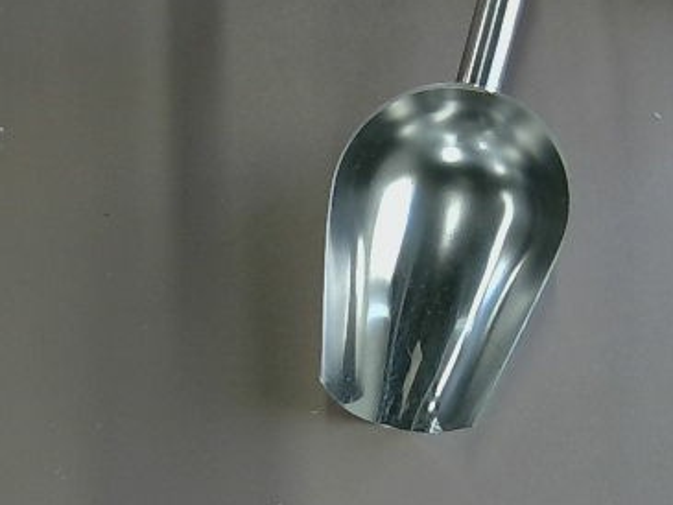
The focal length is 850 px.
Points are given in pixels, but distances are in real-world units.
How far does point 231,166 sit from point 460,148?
0.106 meters

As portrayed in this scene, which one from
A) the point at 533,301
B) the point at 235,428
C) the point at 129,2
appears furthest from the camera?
the point at 129,2

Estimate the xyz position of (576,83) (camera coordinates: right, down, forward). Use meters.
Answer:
(0.109, -0.077, 0.398)

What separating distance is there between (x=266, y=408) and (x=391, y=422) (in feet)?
0.189

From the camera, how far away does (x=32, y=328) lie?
0.392 metres

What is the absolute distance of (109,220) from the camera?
1.303ft

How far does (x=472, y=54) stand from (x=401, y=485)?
0.616 feet

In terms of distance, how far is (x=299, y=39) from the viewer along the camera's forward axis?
1.331 ft

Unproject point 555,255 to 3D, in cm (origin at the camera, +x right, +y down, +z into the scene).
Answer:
(9.1, 0.1, 35.5)

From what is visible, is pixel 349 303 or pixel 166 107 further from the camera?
pixel 166 107

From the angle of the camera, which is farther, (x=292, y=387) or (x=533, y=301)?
(x=292, y=387)

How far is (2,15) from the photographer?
413mm

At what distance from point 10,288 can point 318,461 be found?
0.164 metres

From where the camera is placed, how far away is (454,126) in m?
0.360

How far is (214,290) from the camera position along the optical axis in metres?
0.391

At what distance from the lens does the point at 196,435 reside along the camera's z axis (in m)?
0.382

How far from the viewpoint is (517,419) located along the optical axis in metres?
0.377

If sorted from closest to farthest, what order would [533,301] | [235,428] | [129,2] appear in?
[533,301]
[235,428]
[129,2]

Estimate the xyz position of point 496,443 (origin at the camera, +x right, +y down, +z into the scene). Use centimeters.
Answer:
(7.2, 8.5, 37.6)

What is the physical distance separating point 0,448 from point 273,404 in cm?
12.7

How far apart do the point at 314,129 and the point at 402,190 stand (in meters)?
0.058

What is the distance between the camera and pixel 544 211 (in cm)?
35.8

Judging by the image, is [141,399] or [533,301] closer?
[533,301]
